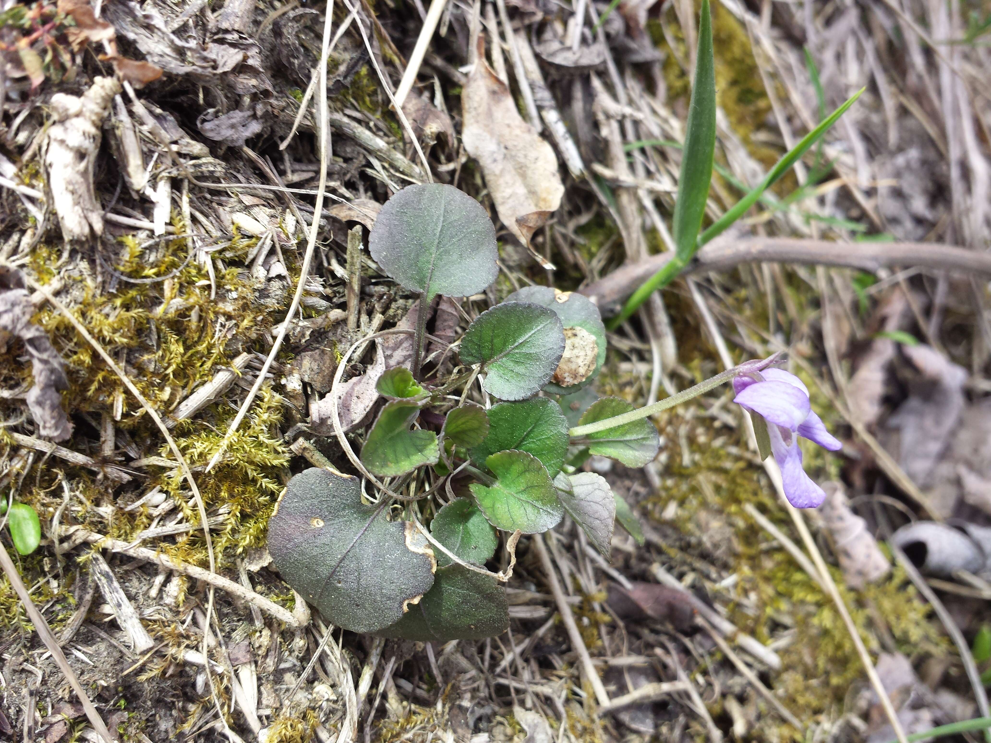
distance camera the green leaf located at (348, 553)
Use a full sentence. The distance between the lens and the green leaf located at (348, 553) is 10.5 centimeters.
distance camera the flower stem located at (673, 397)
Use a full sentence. The distance between the lens and the flower stem located at (673, 397) is 10.6 centimeters.
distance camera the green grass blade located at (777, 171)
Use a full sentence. The distance between the lens and the green grass blade located at (777, 171) is 12.9 centimeters.
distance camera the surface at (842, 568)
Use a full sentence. The distance between the lens and the surface at (842, 568) is 15.8 centimeters.
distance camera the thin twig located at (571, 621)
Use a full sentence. The distance between the lens and the thin twig located at (571, 621) is 13.0 centimeters.
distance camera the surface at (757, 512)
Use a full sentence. The distance between the lens and the surface at (757, 512) is 15.4 centimeters.
